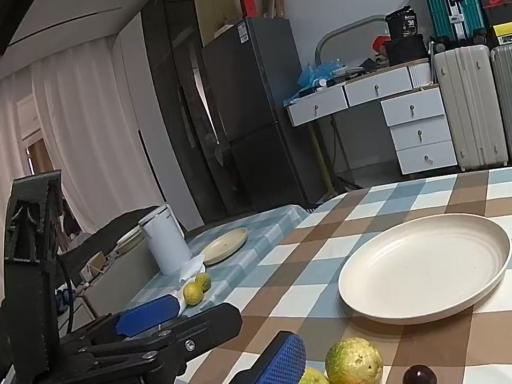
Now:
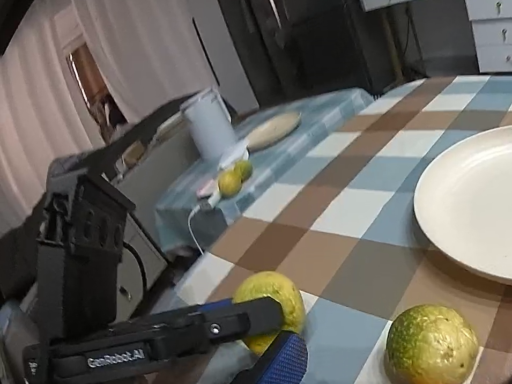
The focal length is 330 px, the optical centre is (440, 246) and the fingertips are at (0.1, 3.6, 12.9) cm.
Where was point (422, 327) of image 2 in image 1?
[343, 347]
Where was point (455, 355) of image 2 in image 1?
[364, 360]
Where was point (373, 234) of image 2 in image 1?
[314, 313]
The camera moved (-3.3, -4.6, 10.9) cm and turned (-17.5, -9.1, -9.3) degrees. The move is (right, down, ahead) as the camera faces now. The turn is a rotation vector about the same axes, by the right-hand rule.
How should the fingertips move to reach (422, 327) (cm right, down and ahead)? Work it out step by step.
In image 1: (343, 347)
Lens distortion: too large to triangulate
Depth by eye ≈ 15.2 cm
Right of the camera = (x - centre x) × depth / focal length = (422 - 440) × 15.2 / 330 = -0.8 cm
Down from the camera = (y - centre y) × depth / focal length = (327 - 246) × 15.2 / 330 = 3.7 cm
From the fingertips = (right, down, depth) - fingertips = (-0.8, 3.7, 15.2) - (0.1, 3.6, 12.9) = (-0.9, 0.1, 2.3) cm
Between the fingers? no
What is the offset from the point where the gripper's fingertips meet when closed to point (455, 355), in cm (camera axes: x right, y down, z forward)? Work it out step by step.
In image 1: (364, 360)
Lens distortion: small
With the camera's turn undone = (364, 360) rotated by (17.5, 9.1, 9.3) degrees = (412, 245)
Parallax in y = 245 - 355 = -110 px
Pixels from centre = 245 - 246 = -1 px
Depth = (focal length × move down - pixels from centre × move ahead) / parallax = (330 × (-4.6) - (-1) × 10.9) / (-110) = (-1518 - (-10.9)) / (-110) = -1507.1 / (-110) = 13.7 cm
Right of the camera ≈ 0.6 cm
Down from the camera ≈ 4.7 cm
From the fingertips = (right, down, depth) - fingertips = (0.6, 4.7, 13.7) - (0.1, 3.6, 12.9) = (0.5, 1.1, 0.8) cm
Between the fingers? maybe
